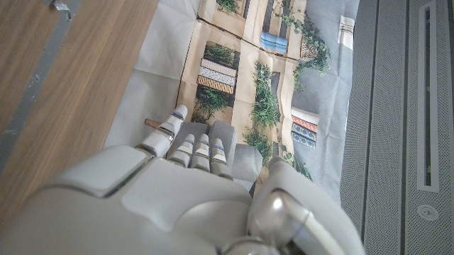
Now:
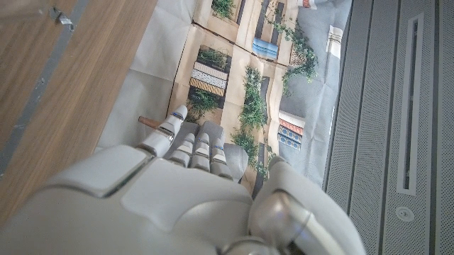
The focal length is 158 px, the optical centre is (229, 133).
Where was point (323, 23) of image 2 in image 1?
[334, 13]
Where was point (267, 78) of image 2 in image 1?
[278, 73]
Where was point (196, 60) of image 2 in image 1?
[203, 57]
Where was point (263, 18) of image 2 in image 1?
[270, 11]
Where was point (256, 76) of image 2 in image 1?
[266, 72]
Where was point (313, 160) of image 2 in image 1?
[329, 158]
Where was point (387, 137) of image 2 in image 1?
[403, 131]
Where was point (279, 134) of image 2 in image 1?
[292, 132]
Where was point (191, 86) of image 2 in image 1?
[199, 85]
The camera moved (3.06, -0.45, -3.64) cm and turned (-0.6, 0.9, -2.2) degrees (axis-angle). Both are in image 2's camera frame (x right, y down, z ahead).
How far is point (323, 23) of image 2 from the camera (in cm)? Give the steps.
In image 1: (334, 13)
Lens distortion: small, but non-square pixels can throw off triangulation
Estimated depth ≈ 76.3 cm
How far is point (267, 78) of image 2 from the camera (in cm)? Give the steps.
In image 1: (278, 73)
Lens distortion: small, but non-square pixels can throw off triangulation
Estimated depth ≈ 68.8 cm
